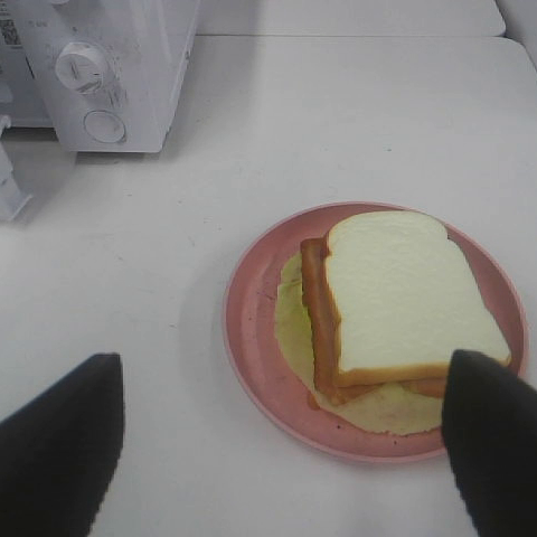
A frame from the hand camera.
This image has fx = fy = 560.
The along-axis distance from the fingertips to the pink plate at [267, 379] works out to 21.7 cm.
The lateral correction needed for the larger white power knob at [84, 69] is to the left.
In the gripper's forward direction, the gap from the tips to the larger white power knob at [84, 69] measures 36.0 cm.
